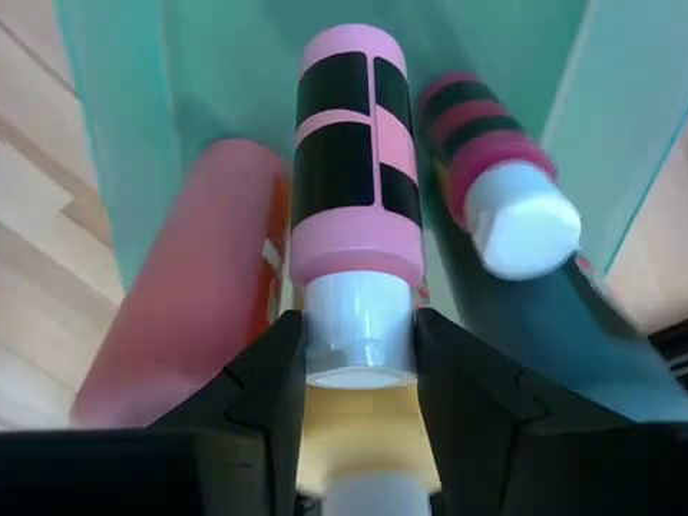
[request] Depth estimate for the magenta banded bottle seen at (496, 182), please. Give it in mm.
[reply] 132 mm
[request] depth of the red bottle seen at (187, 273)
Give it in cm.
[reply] 13.4 cm
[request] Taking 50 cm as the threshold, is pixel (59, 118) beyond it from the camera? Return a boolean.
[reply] False
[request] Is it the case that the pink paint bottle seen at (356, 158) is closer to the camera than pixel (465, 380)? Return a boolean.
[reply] False
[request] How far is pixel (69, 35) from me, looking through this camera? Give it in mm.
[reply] 184 mm
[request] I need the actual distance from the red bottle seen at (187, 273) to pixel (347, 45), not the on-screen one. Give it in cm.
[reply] 8.1 cm
